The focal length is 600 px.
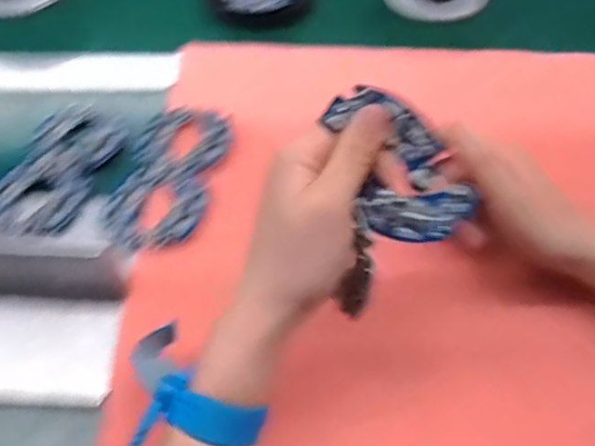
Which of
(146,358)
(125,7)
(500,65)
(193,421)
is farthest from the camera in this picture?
(125,7)

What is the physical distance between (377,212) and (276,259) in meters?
0.06

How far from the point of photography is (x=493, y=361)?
36.8 cm

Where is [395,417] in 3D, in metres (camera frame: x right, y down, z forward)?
(0.059, 0.116, 0.358)

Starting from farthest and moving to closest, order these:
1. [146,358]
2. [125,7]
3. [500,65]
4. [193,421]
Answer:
1. [125,7]
2. [500,65]
3. [146,358]
4. [193,421]

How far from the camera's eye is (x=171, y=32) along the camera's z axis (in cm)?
66.7

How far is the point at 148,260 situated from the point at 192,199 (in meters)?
0.05

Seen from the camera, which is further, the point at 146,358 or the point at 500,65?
the point at 500,65

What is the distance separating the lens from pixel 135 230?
1.328 feet

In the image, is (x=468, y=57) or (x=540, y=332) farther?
(x=468, y=57)

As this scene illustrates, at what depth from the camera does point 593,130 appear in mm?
558

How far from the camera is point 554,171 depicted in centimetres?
59.1

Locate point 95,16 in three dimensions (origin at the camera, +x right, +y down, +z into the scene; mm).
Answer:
(-213, -220, 657)

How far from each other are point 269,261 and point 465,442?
177 millimetres

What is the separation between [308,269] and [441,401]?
148 mm

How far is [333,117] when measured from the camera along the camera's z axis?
0.961 feet

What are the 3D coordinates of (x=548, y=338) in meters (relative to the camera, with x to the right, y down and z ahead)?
(0.157, 0.072, 0.367)

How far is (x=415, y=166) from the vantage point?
0.30m

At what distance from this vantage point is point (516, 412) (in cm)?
35.7

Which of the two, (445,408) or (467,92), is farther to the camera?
(467,92)

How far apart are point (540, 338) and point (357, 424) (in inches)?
4.95

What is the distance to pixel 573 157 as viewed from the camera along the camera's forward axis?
1.894 ft
